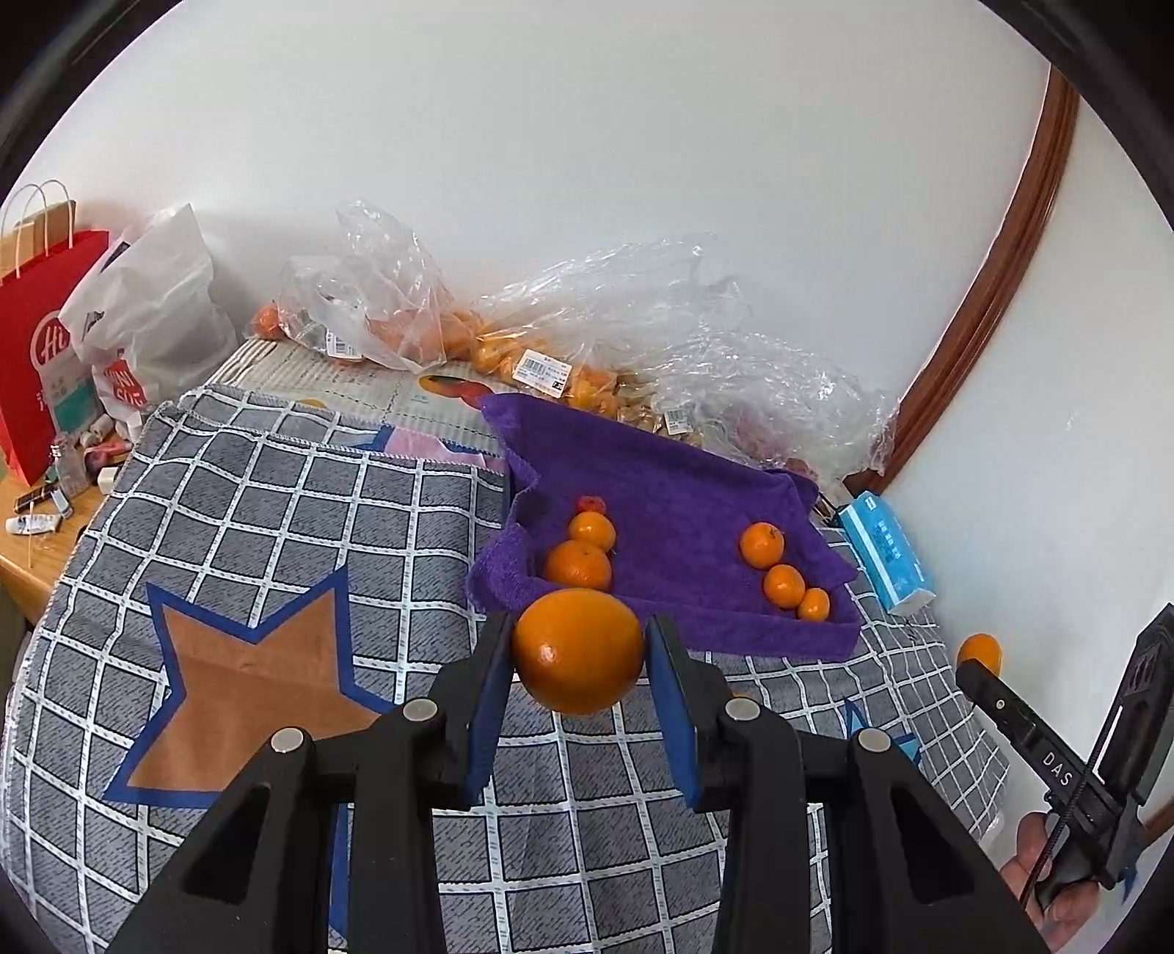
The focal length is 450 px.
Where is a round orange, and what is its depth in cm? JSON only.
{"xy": [577, 641], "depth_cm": 10.2}
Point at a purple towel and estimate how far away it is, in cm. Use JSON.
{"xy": [682, 505], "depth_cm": 42.2}
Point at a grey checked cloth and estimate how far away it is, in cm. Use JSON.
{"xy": [585, 849], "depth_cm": 17.4}
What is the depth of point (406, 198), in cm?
38.8
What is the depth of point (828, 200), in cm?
42.0
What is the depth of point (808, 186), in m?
0.41
